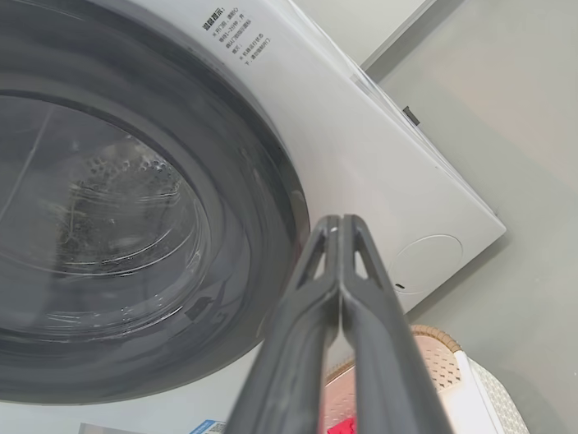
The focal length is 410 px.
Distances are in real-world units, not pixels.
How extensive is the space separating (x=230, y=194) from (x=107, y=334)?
26.1 cm

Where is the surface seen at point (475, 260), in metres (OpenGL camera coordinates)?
(0.273, -0.065, -0.560)

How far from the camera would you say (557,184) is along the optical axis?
0.51 meters

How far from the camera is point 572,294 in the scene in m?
0.43

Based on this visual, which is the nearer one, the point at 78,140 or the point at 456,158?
the point at 78,140

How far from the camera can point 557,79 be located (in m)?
0.60

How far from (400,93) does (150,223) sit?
0.71 m

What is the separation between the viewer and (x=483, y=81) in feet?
2.41

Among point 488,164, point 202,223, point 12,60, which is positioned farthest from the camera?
point 488,164

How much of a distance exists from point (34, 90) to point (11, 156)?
0.10 metres

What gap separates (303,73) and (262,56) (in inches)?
1.47

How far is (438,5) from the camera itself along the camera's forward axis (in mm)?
939

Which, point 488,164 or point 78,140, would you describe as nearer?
point 78,140

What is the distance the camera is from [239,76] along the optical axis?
0.35 meters

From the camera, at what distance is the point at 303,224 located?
0.42 m

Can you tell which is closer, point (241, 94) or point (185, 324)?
point (241, 94)

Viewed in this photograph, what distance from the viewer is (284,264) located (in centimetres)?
43.9

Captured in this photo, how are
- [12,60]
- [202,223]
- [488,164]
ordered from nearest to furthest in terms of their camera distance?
[12,60]
[202,223]
[488,164]

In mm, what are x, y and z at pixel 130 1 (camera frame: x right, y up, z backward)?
(-113, 155, -310)

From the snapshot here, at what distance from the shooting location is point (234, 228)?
0.42 m

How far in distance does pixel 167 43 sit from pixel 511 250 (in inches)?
18.88

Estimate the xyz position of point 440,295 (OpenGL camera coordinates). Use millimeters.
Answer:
(225, -118, -580)

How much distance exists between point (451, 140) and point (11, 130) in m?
0.64
